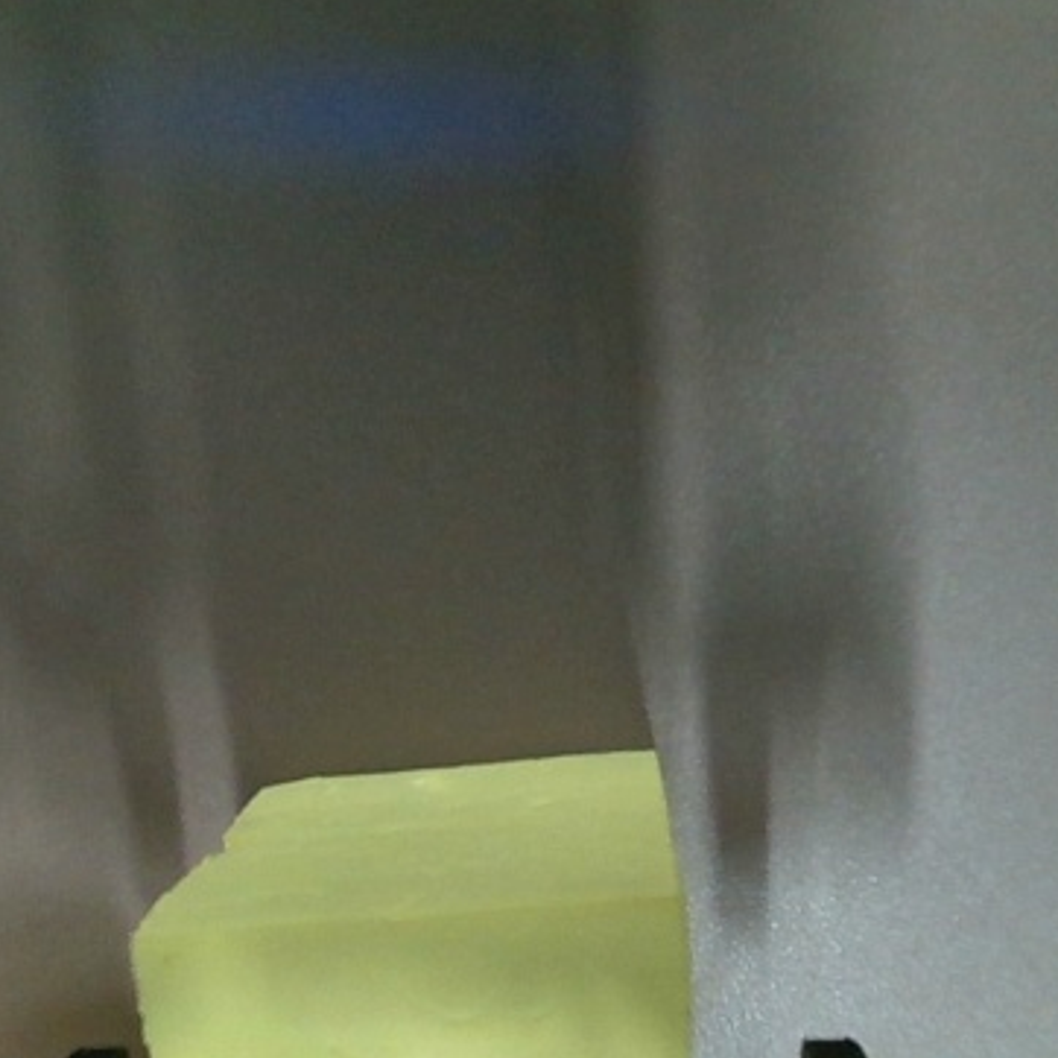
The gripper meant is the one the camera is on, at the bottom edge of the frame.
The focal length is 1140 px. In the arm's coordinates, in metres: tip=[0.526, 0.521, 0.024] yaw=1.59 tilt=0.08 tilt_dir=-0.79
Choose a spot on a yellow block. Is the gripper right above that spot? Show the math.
Yellow block: pixel (425, 1050)
Going straight down, the gripper lands at: (470, 1056)
Error right in the picture ≈ 0.000 m
Error up in the picture ≈ 0.024 m
Picture right, in the arm's axes = (cos(yaw), sin(yaw)) = (cos(1.59), sin(1.59)) = (-0.019, 1.000)
Picture up, in the arm's axes = (-sin(yaw), cos(yaw)) = (-1.000, -0.019)
Move = error right × picture right + error up × picture up = 0.000 × (-0.019, 1.000) + 0.024 × (-1.000, -0.019) = (-0.024, 0.000) m
Goal = tip + move = (0.526, 0.521) + (-0.024, 0.000) = (0.502, 0.521) m
Length of the move = √((-0.024)² + 0.000²) = 0.024 m
Lined up (within 0.02 m)? 0.024 ≥ 0.02, so no
